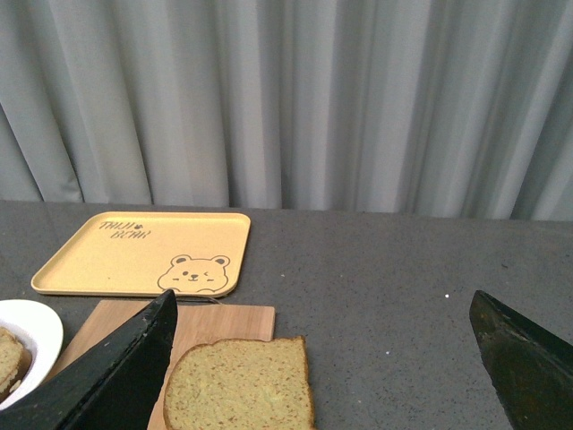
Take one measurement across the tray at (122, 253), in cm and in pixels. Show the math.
Physical size: about 30.7 cm
Edge pixels: (57, 253), (243, 255)
Size in the image = sqrt((243 - 57)^2 + (255 - 253)^2) = 186 px
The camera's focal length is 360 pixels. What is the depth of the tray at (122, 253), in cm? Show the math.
Distance = focal length * physical size / size in the image = 360 * 30.7 / 186 = 59.4 cm
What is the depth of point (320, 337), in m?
0.439
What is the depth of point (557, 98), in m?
0.598
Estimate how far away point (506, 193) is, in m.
0.682
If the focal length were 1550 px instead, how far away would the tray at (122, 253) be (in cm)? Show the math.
Distance = focal length * physical size / size in the image = 1550 * 30.7 / 186 = 255.8 cm
